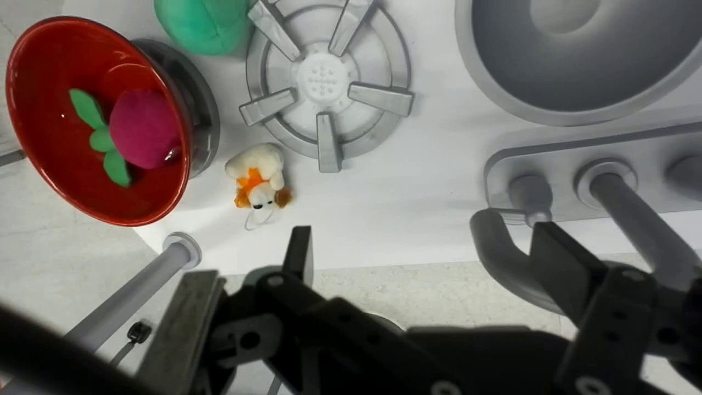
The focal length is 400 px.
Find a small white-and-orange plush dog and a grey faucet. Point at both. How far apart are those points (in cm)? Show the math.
Small white-and-orange plush dog: at (258, 176), depth ≈ 33.8 cm
Grey faucet: at (630, 213), depth ≈ 22.9 cm
Offset across the image ≈ 23.9 cm
Depth offset = 33.8 − 22.9 = 10.9 cm
Straight-line distance = √(offset across the image² + depth offset²) = √(23.9² + 10.9²) = 26.3 cm
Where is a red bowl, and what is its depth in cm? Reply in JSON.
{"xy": [49, 121], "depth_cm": 33.9}
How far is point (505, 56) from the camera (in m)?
0.278
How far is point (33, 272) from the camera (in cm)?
123.4
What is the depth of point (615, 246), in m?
0.314
